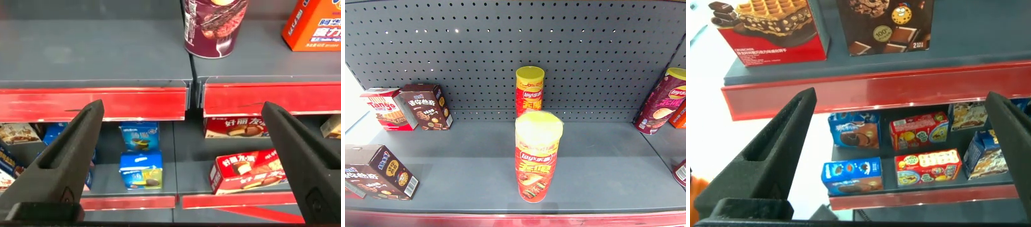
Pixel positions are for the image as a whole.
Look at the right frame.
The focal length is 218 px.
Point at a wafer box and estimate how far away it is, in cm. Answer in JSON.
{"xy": [769, 20], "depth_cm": 18.6}
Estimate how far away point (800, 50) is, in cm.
21.0
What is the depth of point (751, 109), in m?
0.22
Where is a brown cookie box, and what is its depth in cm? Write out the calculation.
Position in the image: (886, 17)
Opposite edges: (841, 22), (931, 22)
Apparent size = 931 - 841 = 90 px
Physical size ~ 8.1 cm
Distance from the camera = focal length * physical size / apparent size = 218 * 8.1 / 90 = 19.6 cm
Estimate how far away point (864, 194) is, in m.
0.49
